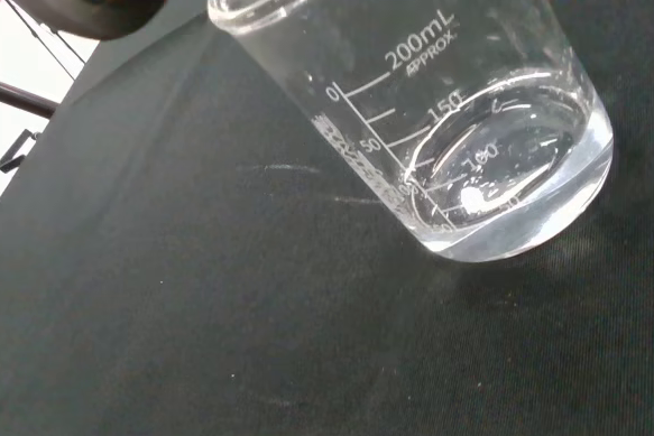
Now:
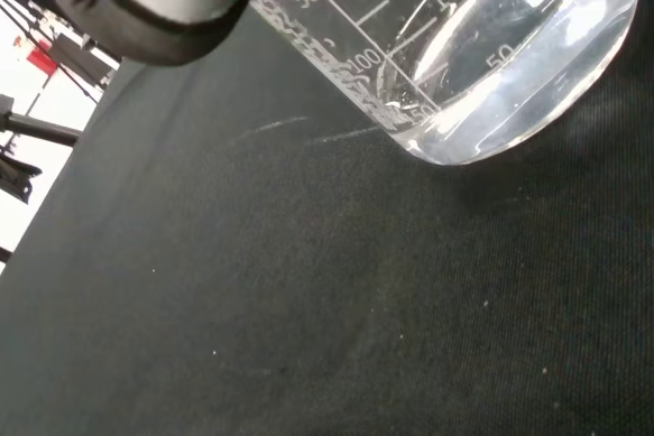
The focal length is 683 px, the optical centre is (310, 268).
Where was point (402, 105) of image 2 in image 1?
[426, 219]
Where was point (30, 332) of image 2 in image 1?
[19, 313]
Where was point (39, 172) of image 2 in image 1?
out of view
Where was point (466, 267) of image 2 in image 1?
[464, 350]
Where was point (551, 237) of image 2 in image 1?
[532, 342]
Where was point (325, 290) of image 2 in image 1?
[340, 342]
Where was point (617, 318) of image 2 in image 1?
[577, 418]
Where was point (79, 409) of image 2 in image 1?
[88, 402]
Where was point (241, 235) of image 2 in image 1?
[255, 270]
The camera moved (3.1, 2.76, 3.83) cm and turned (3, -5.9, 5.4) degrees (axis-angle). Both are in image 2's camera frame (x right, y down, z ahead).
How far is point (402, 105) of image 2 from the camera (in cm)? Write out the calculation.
Match in image 1: (426, 219)
Lens distortion: small
Corrected for the turn = (426, 219) rotated by (-3, 5.9, -5.4) degrees = (496, 240)
Shift in y = 240 - 105 = 135 px
Pixels from centre = 240 - 268 = -28 px
Depth = (focal length * move down - pixels from centre * move ahead) / shift = (683 * 2.76 - (-28) * 3.83) / 135 = (1885.08 - (-107.24)) / 135 = 1992.32 / 135 = 14.8 cm
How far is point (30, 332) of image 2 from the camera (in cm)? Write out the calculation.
Match in image 1: (19, 313)
Lens distortion: small
Corrected for the turn = (19, 313) rotated by (-3, 5.9, -5.4) degrees = (104, 370)
Shift in x = 104 - 30 = 74 px
Pixels from centre = 104 - 310 = -206 px
Depth = (focal length * move right - pixels from centre * move ahead) / shift = (683 * 3.1 - (-206) * 3.83) / 74 = (2117.3 - (-788.98)) / 74 = 2906.28 / 74 = 39.3 cm
